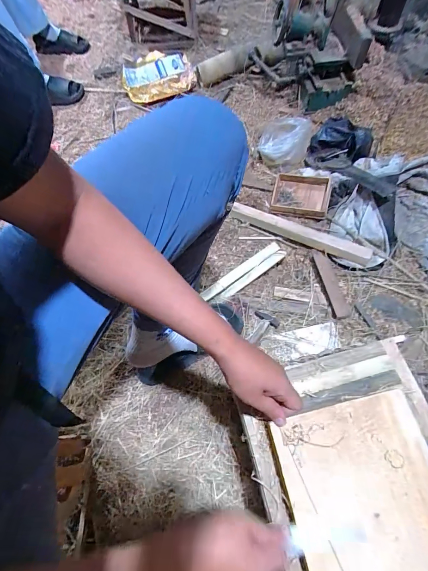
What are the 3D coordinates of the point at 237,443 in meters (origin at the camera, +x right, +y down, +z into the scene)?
(0.047, 0.313, 0.601)

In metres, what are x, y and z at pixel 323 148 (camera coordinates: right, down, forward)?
(0.343, -0.427, 0.950)

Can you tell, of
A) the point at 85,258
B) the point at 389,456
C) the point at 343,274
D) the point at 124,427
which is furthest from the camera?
the point at 343,274

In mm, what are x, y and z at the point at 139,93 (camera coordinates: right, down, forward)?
(-293, -751, 1191)

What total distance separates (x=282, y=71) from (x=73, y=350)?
1.293 metres

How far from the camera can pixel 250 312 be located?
0.803 m

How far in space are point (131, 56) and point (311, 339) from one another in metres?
1.359

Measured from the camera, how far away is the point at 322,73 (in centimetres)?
104.1

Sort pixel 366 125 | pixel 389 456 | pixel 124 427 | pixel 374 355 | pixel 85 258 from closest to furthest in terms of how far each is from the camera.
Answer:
pixel 85 258, pixel 389 456, pixel 374 355, pixel 124 427, pixel 366 125

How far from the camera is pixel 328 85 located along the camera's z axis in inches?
40.51

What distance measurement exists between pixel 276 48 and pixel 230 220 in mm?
646

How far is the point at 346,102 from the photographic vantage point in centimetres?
101.6

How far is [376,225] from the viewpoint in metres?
0.812

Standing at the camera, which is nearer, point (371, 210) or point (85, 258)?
point (85, 258)

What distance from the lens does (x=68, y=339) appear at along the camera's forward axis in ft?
1.260

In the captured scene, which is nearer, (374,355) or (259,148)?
(374,355)

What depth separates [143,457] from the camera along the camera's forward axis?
63.6 cm

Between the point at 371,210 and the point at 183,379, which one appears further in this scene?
the point at 371,210

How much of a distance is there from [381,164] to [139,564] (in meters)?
0.987

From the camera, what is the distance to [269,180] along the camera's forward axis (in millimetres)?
970

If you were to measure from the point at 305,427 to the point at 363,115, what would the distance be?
0.994 metres

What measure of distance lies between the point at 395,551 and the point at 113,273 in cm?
45.4

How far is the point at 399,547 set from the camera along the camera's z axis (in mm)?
353
